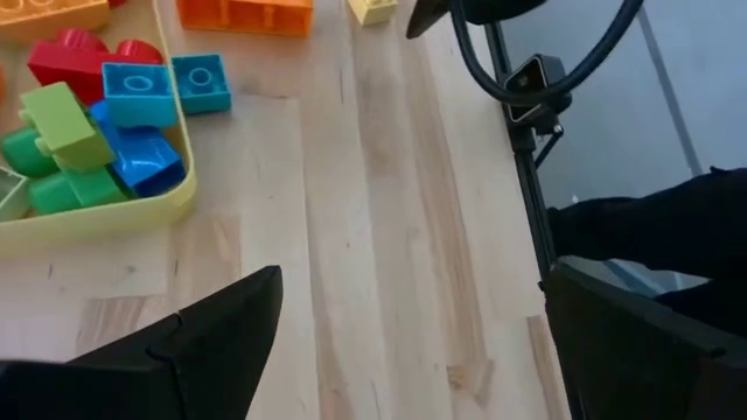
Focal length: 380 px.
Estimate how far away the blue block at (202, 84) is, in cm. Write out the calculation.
True span ≈ 3.9 cm
Opposite edges: (195, 54), (209, 112)
Apparent span = √((209 - 195)² + (112 - 54)²) = 60 px
Depth = focal length × true span / apparent span = 380 × 3.9 / 60 = 24.7 cm
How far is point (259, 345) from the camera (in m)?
0.09
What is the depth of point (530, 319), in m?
0.29
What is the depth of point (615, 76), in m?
1.70
